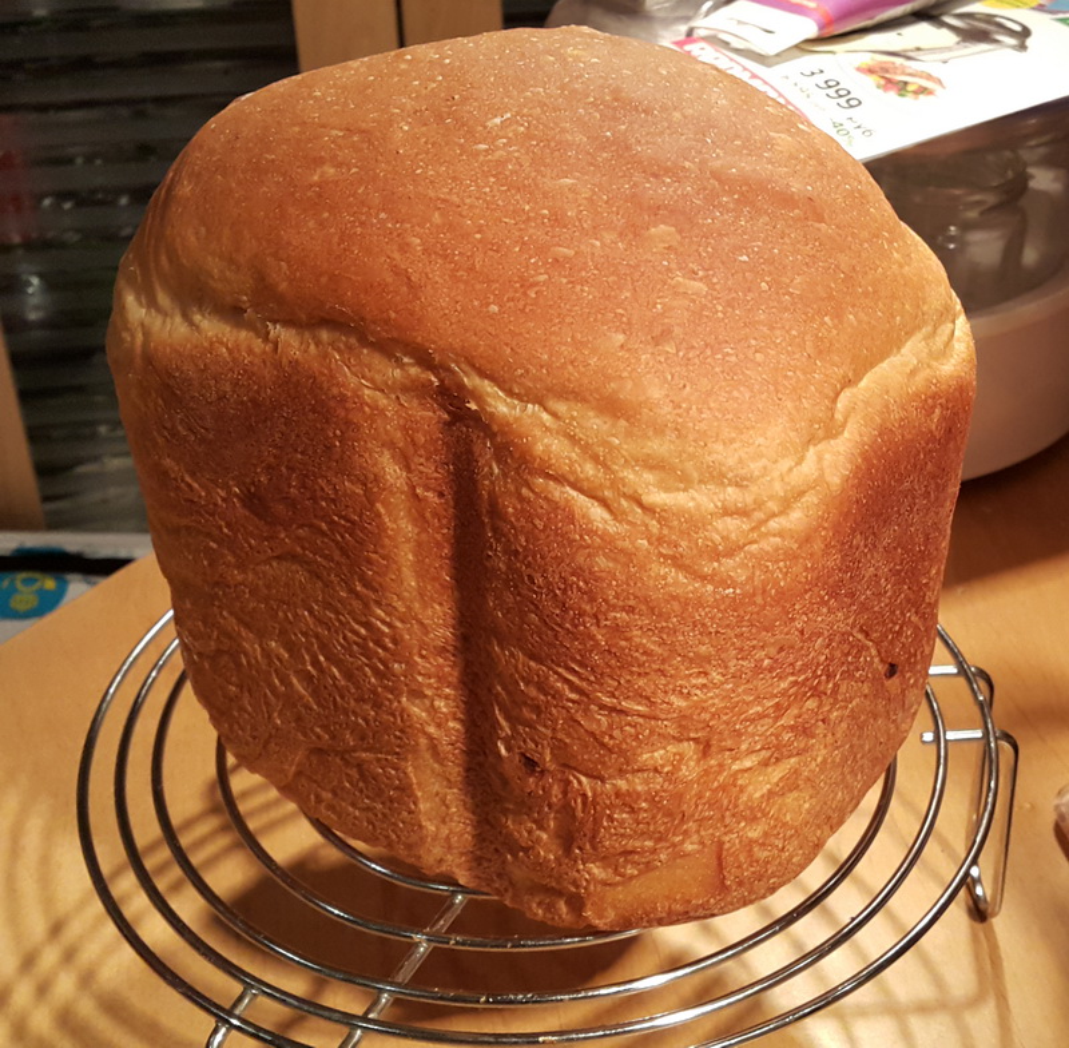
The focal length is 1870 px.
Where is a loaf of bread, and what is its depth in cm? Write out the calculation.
Pixel: (549, 463)
Edge pixels: (302, 75), (797, 870)
Size in pixels = sqrt((797 - 302)^2 + (870 - 75)^2) = 937 px
Physical size ≈ 18.3 cm
Distance = focal length * physical size / size in pixels = 1870 * 18.3 / 937 = 36.5 cm
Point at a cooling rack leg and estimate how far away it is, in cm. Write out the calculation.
Pixel: (998, 834)
Edge pixels: (984, 920), (1006, 731)
Size in pixels = sqrt((1006 - 984)^2 + (920 - 731)^2) = 190 px
Physical size ≈ 4.7 cm
Distance = focal length * physical size / size in pixels = 1870 * 4.7 / 190 = 46.3 cm
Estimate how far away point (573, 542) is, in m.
0.349
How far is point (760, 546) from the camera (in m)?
0.351
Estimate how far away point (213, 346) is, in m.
0.371
